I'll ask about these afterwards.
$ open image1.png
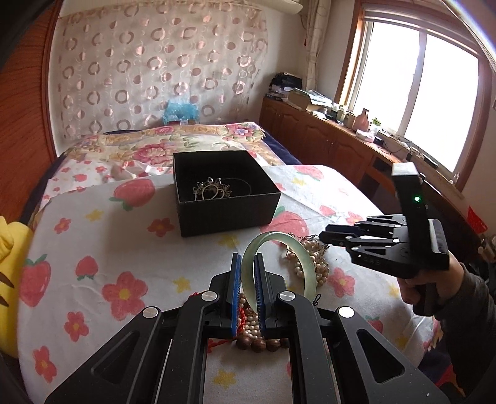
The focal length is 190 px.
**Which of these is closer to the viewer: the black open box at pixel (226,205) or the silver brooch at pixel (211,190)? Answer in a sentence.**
That would be the black open box.

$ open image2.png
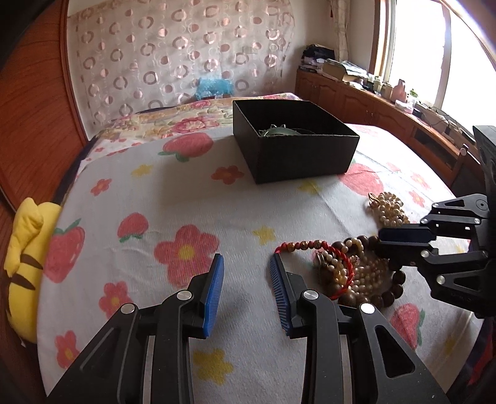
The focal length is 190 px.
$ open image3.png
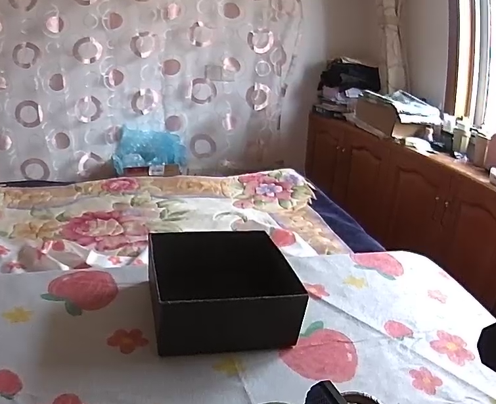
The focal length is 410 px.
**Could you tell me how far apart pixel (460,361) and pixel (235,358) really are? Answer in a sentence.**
That's roughly 242 millimeters.

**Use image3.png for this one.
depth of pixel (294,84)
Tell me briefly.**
2354 millimeters.

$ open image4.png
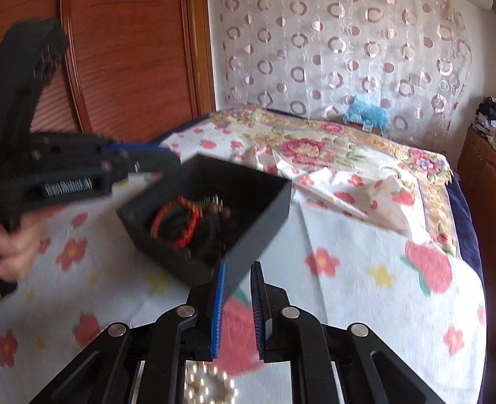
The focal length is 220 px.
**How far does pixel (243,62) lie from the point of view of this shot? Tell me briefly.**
1848 millimeters.

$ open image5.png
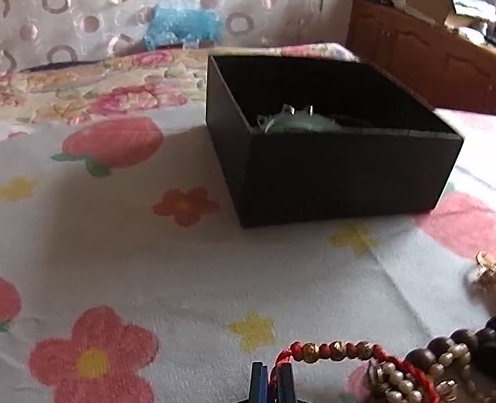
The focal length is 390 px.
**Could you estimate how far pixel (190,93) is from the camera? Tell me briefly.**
Approximately 1063 millimeters.

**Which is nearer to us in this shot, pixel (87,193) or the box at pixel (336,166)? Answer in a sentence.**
The box at pixel (336,166) is nearer.

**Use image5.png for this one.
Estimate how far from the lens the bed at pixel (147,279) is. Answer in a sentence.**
The bed at pixel (147,279) sits about 170 millimeters away.

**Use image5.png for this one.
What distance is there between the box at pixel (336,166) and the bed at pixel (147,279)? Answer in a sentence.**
I get 105 millimeters.

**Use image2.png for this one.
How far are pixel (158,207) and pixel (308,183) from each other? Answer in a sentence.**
They're about 163 millimeters apart.

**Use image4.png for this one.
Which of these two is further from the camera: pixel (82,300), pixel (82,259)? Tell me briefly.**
Pixel (82,259).

